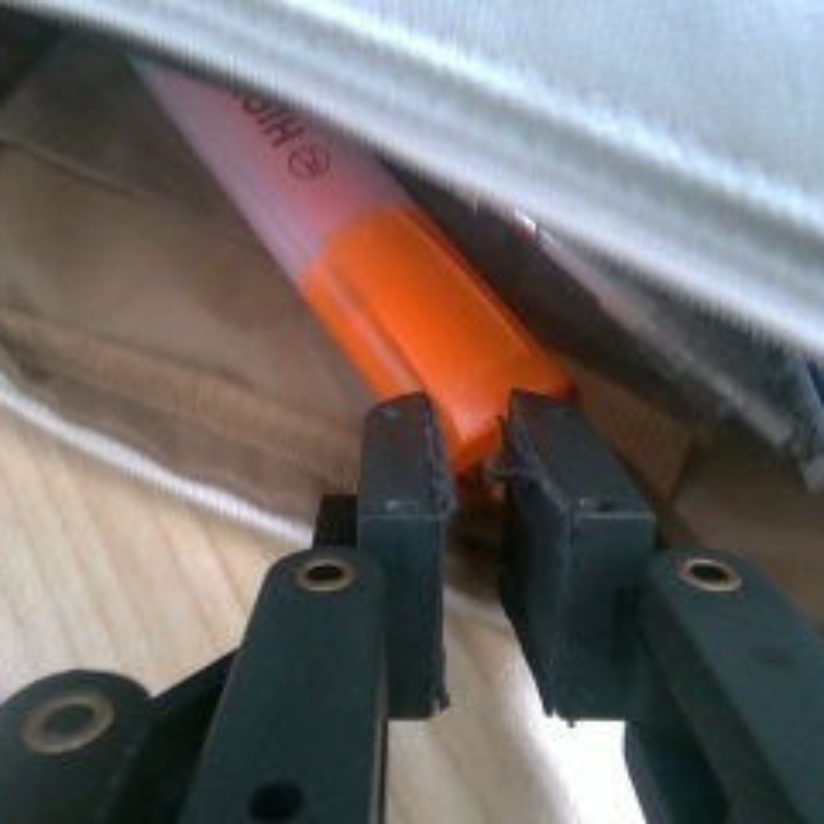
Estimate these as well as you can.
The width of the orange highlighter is 2.1 cm.
